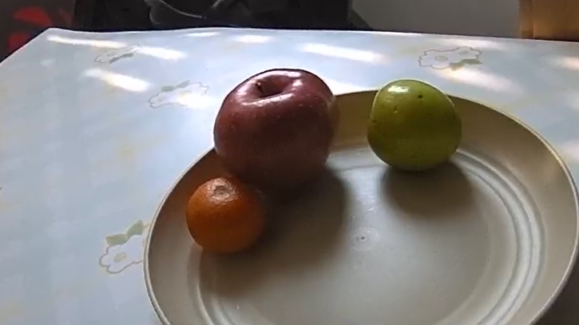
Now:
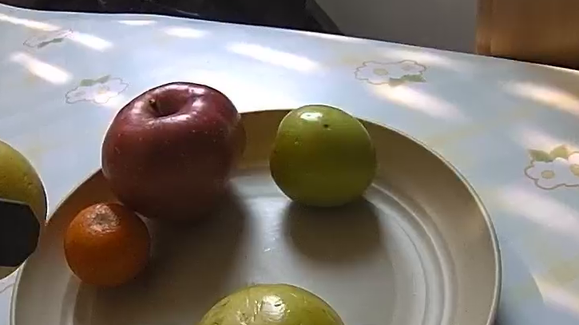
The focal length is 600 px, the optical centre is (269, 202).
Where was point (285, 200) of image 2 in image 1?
[381, 167]
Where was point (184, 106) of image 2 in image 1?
[286, 87]
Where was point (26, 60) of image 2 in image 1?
[101, 74]
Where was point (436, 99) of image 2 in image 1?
[494, 77]
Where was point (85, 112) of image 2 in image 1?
[172, 114]
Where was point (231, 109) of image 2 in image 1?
[326, 89]
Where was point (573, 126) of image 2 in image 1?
out of view
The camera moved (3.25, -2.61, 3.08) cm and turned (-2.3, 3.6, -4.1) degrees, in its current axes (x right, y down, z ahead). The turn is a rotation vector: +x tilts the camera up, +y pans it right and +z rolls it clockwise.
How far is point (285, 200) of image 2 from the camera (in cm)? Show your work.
Same point in image 1: (381, 167)
Lens distortion: small
Corrected for the turn = (381, 167) rotated by (2.3, -3.6, 4.1) degrees = (346, 150)
Disparity in x = 346 - 285 = 61 px
Pixels from centre = 346 - 269 = 77 px
Depth = (focal length × move right - pixels from centre × move ahead) / disparity = (600 × 3.25 - 77 × 3.08) / 61 = (1950 - 237.16) / 61 = 1712.84 / 61 = 28.1 cm
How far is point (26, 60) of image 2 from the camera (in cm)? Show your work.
Same point in image 1: (101, 74)
Lens distortion: too large to triangulate
Depth ≈ 47.0 cm
